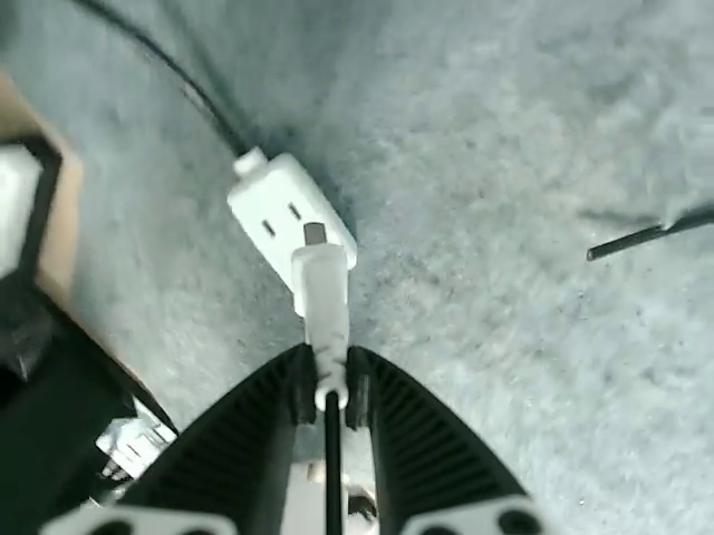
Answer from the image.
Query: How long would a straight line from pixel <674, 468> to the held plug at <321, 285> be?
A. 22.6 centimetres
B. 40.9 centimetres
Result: A.
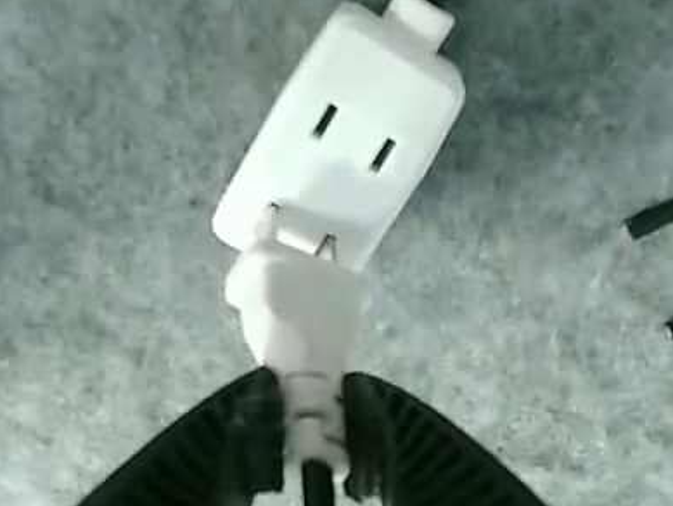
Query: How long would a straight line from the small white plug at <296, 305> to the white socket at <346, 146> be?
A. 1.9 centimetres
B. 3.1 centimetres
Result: B.
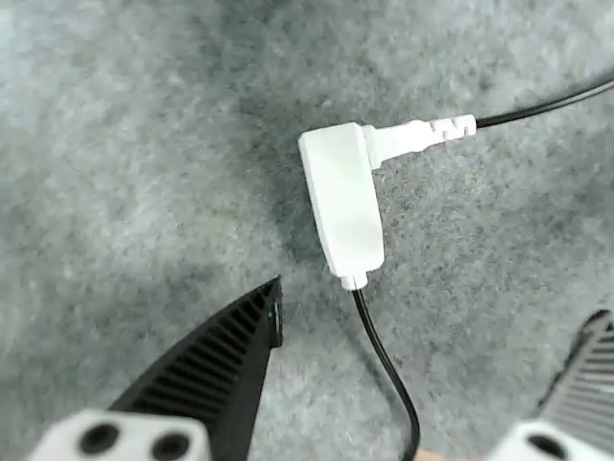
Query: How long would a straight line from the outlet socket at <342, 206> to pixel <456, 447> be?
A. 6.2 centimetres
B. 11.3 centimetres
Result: B.
